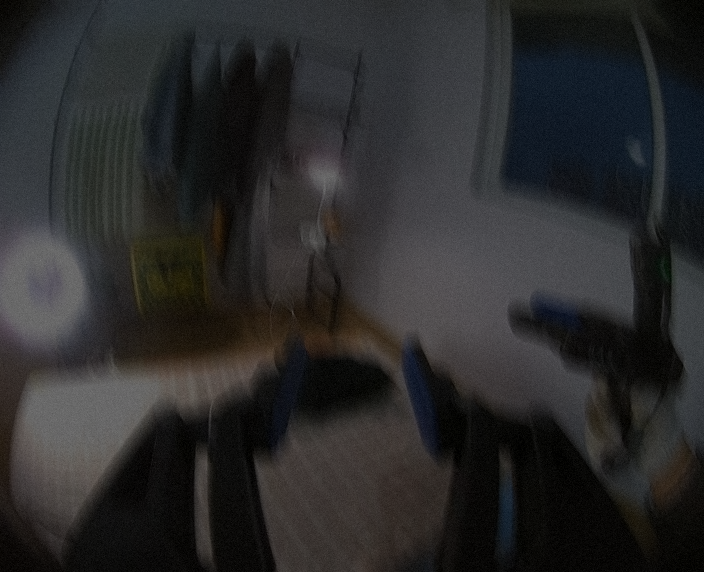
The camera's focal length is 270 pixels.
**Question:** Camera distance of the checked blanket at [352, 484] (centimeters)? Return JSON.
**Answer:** {"value_cm": 41.4}

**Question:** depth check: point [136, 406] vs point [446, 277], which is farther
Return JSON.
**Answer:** {"value": "point [446, 277]"}

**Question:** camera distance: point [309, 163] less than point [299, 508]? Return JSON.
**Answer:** {"value": false}

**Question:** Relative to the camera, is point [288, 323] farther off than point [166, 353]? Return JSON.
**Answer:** {"value": true}

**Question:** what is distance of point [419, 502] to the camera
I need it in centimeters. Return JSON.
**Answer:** {"value_cm": 38.4}

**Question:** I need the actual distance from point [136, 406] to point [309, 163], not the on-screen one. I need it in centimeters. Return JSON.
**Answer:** {"value_cm": 116.0}

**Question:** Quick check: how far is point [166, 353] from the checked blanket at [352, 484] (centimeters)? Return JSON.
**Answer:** {"value_cm": 113.4}

